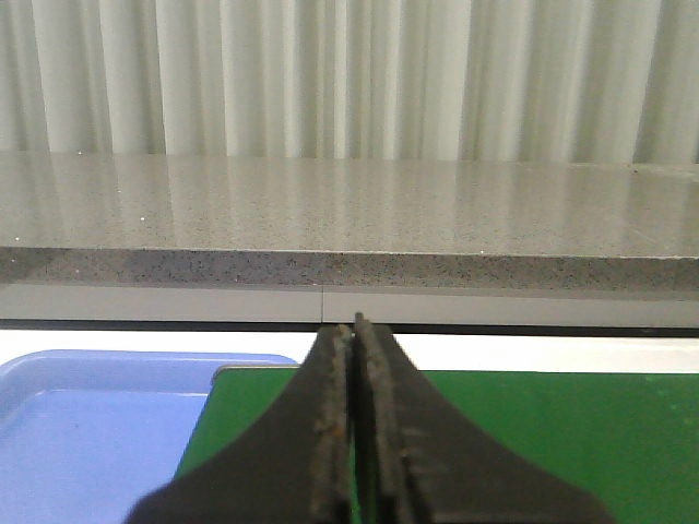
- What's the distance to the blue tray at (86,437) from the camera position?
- 16.4 inches.
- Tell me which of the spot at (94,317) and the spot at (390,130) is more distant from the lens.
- The spot at (390,130).
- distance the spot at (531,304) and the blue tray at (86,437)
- 17.7 inches.
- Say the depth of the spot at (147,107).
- 41.8 inches.
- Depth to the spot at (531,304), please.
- 23.5 inches.
